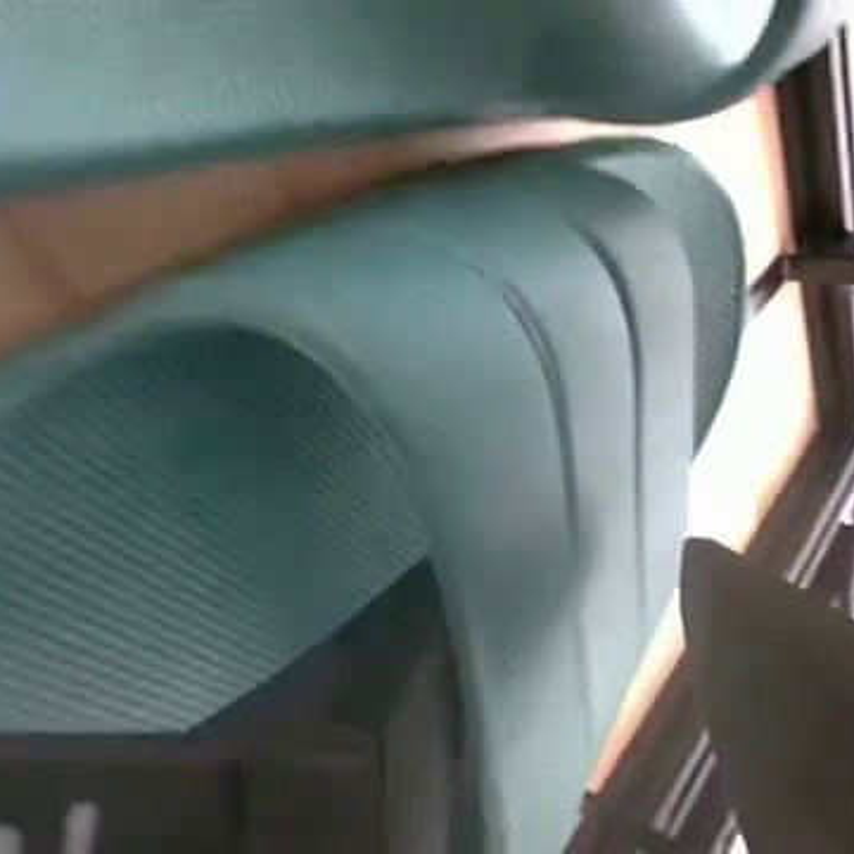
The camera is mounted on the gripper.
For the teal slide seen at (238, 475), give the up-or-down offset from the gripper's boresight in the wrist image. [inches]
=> 0.5 inches up
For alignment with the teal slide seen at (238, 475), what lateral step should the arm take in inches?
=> 1.9 inches left
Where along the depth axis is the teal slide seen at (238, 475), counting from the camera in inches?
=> 4.2 inches
